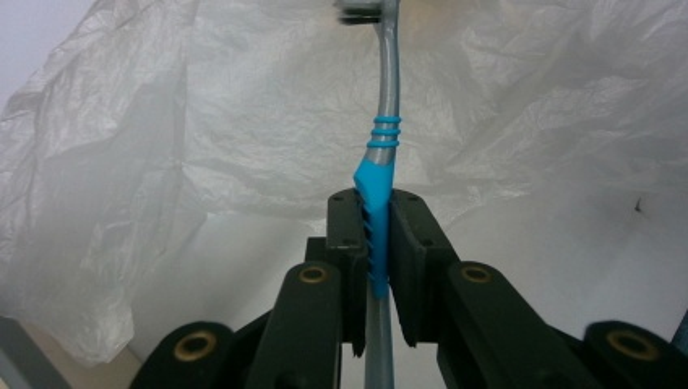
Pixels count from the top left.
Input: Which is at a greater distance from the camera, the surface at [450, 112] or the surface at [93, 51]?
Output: the surface at [450, 112]
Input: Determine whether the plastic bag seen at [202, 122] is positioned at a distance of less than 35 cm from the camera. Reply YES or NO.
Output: YES
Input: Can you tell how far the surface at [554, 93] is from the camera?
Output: around 24.1 cm
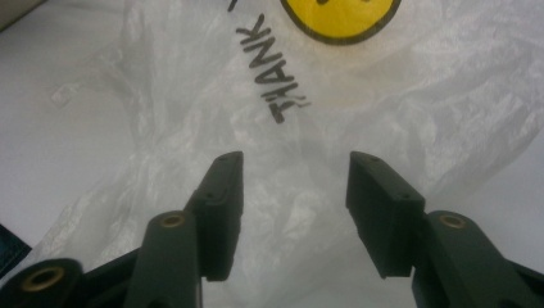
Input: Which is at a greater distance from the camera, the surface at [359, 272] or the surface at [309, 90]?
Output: the surface at [309, 90]
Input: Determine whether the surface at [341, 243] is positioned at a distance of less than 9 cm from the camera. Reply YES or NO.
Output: NO
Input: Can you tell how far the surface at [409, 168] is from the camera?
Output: around 17.8 cm
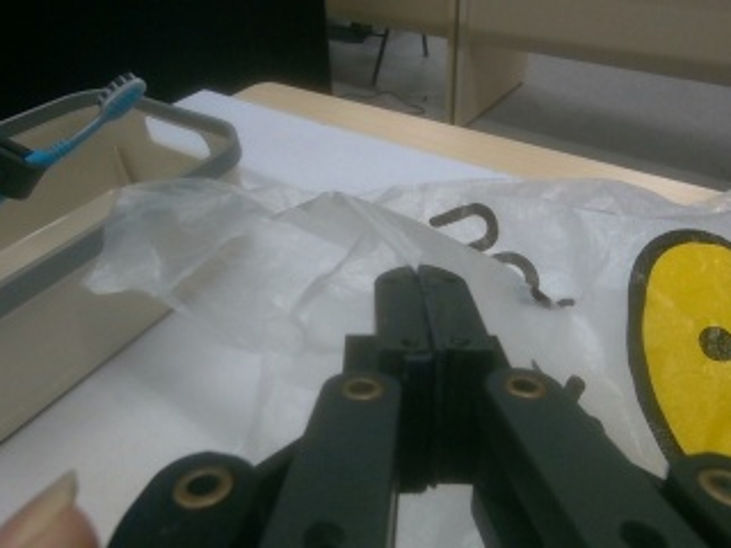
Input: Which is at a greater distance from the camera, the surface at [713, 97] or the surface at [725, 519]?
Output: the surface at [713, 97]
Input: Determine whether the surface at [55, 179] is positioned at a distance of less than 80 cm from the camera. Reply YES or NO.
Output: YES
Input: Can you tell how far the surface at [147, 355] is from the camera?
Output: around 31.2 cm
